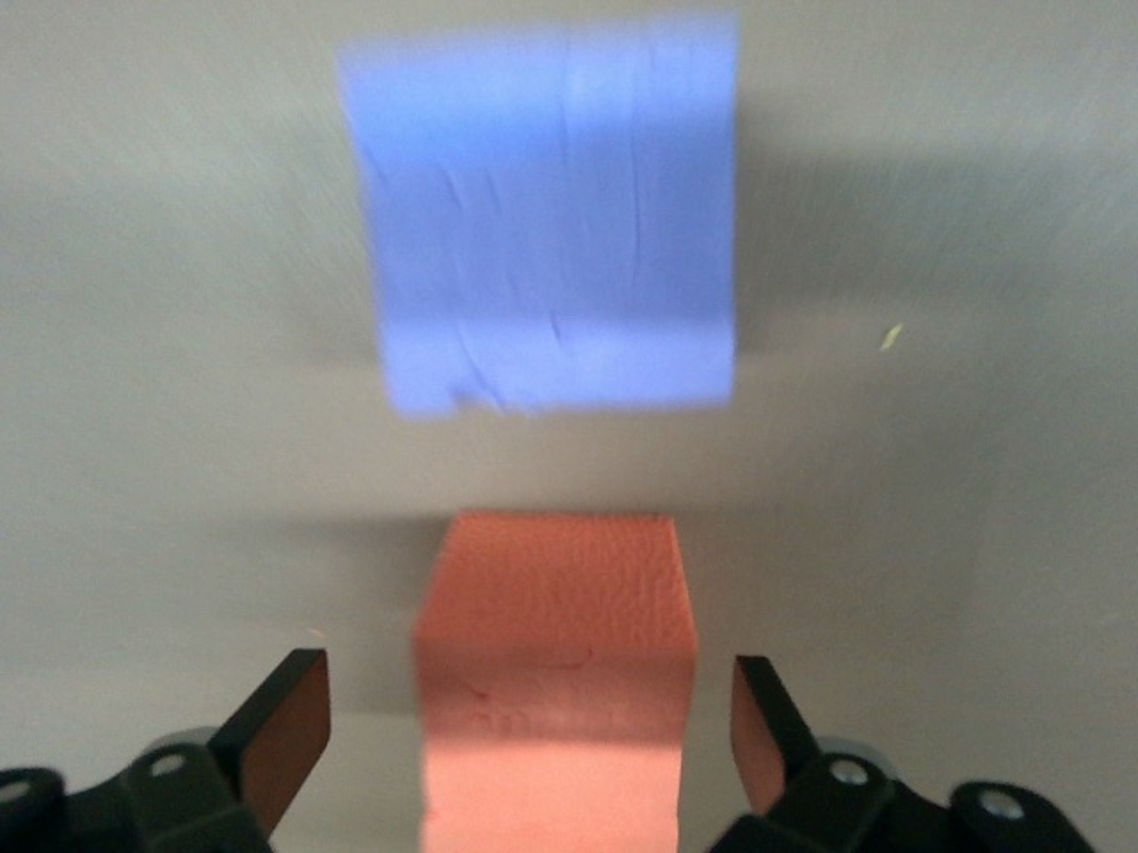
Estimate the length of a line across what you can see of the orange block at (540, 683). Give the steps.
True size ≈ 5.6 cm
Endpoints: (418, 683), (692, 683)
Size in pixels = 692 − 418 = 274 px
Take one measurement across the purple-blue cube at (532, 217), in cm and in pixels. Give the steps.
True size ≈ 6.0 cm
Endpoints: (368, 225), (734, 209)
Size in pixels = √((734 − 368)² + (225 − 209)²) = 366 px
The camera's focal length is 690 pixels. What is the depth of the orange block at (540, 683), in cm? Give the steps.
Distance from the camera = focal length × true size ÷ size in pixels = 690 × 5.6 ÷ 274 = 14.1 cm
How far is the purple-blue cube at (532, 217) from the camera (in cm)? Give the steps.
Distance from the camera = focal length × true size ÷ size in pixels = 690 × 6.0 ÷ 366 = 11.3 cm
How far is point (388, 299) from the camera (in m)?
0.12
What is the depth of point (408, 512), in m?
0.19
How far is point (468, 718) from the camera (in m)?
0.14
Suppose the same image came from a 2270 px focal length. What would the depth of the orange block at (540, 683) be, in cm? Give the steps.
Distance from the camera = focal length × true size ÷ size in pixels = 2270 × 5.6 ÷ 274 = 46.4 cm
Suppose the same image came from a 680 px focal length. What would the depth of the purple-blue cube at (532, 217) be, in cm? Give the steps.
Distance from the camera = focal length × true size ÷ size in pixels = 680 × 6.0 ÷ 366 = 11.1 cm
